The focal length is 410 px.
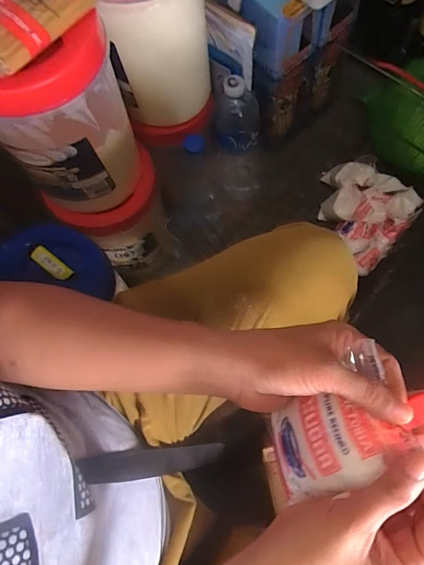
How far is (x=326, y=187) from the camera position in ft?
2.93

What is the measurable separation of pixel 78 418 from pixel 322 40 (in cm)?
70.0

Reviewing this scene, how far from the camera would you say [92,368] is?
11.47 inches

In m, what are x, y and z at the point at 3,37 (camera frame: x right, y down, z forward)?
(-0.165, -0.197, 0.399)

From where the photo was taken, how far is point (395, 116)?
0.80 metres

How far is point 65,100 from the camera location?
439 mm

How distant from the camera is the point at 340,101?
3.015 ft

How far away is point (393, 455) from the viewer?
21.0 centimetres

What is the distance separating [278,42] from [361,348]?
1.918 feet

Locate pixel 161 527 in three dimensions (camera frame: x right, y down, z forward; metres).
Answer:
(-0.042, 0.232, 0.372)

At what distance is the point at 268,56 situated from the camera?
688 millimetres

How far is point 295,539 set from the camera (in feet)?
0.68

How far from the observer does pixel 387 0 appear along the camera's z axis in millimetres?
786

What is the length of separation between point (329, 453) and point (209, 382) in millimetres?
85

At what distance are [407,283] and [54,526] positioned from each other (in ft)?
2.44

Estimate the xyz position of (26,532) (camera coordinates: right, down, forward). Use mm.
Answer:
(-106, 152, 249)
